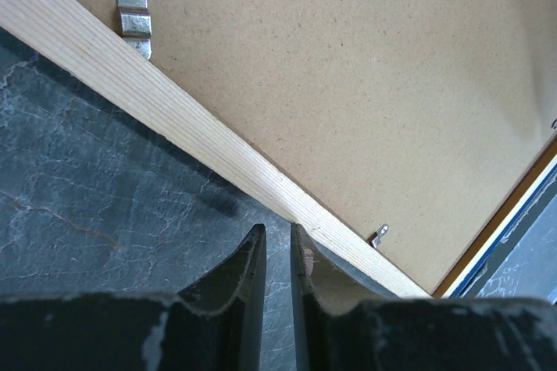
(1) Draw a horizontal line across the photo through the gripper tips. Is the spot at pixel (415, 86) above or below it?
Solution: In the photo, the spot at pixel (415, 86) is above the gripper tips.
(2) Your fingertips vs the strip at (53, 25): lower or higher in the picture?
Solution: The fingertips are lower in the picture.
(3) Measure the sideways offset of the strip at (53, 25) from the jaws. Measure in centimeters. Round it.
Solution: Roughly 5cm to the left for the strip at (53, 25).
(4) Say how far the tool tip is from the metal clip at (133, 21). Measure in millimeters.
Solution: Close to 95mm.
